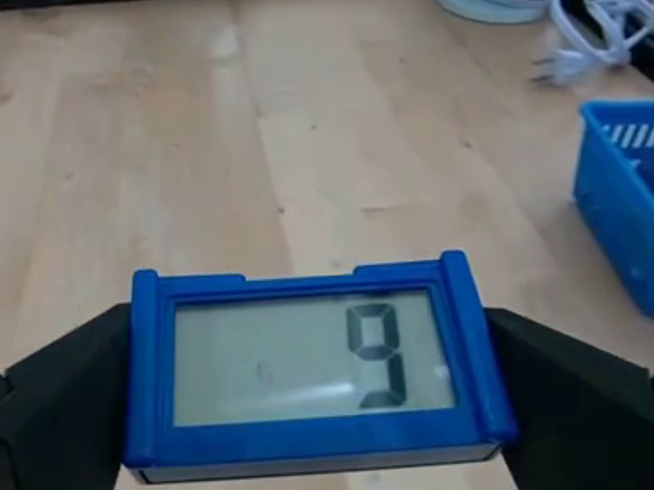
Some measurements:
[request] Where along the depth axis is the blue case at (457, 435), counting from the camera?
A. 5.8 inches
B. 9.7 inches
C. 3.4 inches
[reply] C. 3.4 inches
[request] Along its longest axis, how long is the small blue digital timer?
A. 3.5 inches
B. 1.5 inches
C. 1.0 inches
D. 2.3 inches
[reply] D. 2.3 inches
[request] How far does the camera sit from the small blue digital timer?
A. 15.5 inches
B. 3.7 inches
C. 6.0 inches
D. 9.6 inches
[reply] B. 3.7 inches
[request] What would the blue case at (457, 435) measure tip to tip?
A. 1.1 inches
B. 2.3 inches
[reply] B. 2.3 inches
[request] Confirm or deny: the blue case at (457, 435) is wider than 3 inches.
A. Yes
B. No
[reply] B. No
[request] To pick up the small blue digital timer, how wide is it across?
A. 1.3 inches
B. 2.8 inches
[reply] A. 1.3 inches
